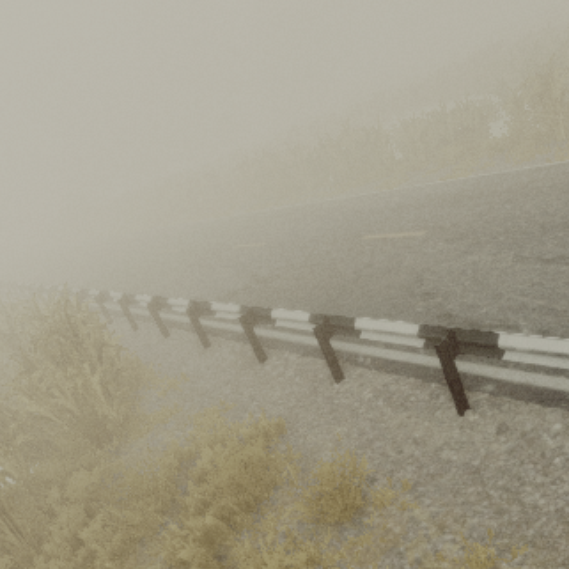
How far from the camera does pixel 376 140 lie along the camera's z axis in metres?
21.0

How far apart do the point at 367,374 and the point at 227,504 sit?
2.53 meters

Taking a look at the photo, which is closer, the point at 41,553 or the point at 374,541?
the point at 374,541

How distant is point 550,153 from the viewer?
541 inches

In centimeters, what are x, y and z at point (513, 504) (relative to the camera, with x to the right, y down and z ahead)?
(190, 183, 454)

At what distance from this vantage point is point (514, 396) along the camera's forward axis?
572 centimetres

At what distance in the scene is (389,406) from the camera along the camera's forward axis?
6587mm

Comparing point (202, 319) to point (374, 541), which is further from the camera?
point (202, 319)

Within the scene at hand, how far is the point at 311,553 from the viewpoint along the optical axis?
4.81 m

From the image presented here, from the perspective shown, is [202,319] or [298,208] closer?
[202,319]

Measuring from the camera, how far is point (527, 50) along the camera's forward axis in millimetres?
26177

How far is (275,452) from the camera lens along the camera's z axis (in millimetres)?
6374

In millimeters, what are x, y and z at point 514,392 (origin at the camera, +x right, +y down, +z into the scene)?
(2377, 1125, 5738)

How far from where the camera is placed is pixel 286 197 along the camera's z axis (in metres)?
23.5

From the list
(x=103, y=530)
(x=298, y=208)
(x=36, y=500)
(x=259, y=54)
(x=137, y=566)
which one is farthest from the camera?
(x=259, y=54)

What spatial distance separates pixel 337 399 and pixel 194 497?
2.21 m

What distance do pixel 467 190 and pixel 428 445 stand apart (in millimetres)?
8502

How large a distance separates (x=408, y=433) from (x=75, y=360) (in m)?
5.18

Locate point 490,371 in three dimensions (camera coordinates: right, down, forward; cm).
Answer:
(226, 97, 614)

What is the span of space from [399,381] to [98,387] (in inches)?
183

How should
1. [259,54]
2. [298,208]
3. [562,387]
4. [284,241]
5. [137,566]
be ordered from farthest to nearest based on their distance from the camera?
[259,54], [298,208], [284,241], [137,566], [562,387]

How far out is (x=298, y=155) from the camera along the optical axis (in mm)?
23484
